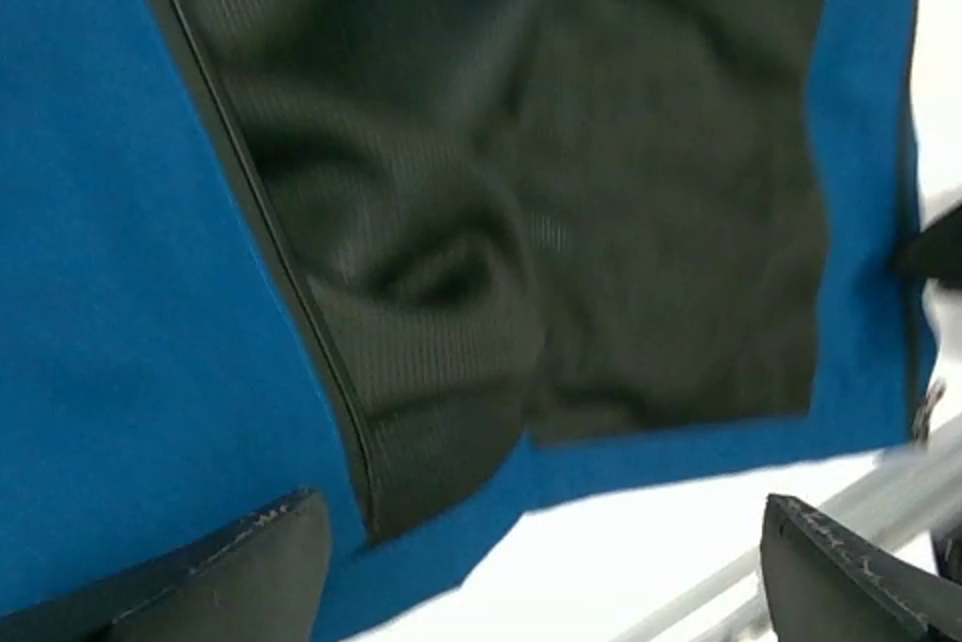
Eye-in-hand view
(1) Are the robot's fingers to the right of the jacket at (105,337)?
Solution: yes
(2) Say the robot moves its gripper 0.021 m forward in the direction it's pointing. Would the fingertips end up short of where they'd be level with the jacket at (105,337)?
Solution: yes
